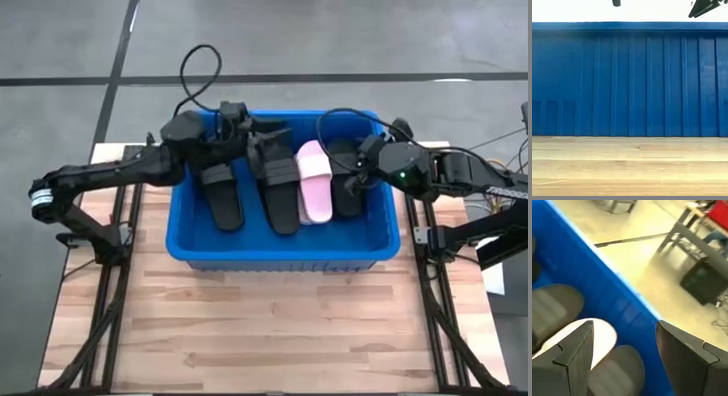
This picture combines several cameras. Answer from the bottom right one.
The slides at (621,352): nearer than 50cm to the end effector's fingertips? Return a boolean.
True
